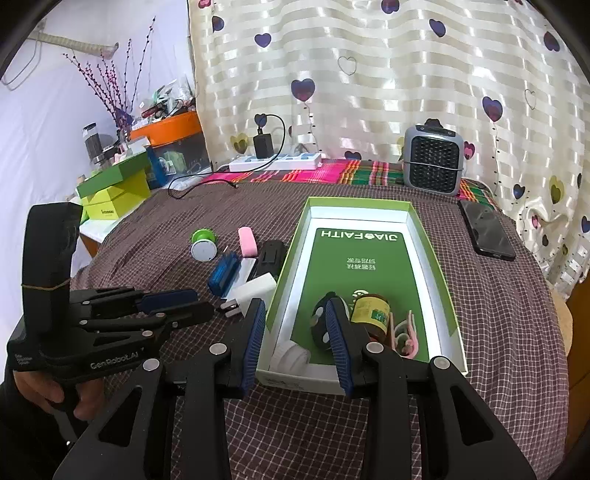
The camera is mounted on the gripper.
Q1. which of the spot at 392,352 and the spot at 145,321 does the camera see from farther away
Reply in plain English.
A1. Measured from the camera, the farther of the spot at 392,352 and the spot at 145,321 is the spot at 145,321.

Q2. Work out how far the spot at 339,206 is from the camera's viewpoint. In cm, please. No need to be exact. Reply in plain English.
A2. Measured from the camera, the spot at 339,206 is 31 cm away.

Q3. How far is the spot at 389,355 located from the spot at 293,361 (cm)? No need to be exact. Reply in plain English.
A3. The Euclidean distance from the spot at 389,355 to the spot at 293,361 measures 9 cm.

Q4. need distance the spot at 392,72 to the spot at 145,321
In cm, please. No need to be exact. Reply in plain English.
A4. The real-world distance between the spot at 392,72 and the spot at 145,321 is approximately 64 cm.

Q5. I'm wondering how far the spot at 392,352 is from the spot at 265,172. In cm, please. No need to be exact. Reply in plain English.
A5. A straight line from the spot at 265,172 to the spot at 392,352 would be 56 cm long.

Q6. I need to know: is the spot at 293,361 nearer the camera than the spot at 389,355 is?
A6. nope

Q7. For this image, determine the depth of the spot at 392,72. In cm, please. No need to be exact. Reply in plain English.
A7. From where the picture was taken, the spot at 392,72 is about 39 cm away.

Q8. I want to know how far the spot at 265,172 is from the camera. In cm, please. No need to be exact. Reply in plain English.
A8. The scene depth at the spot at 265,172 is 57 cm.

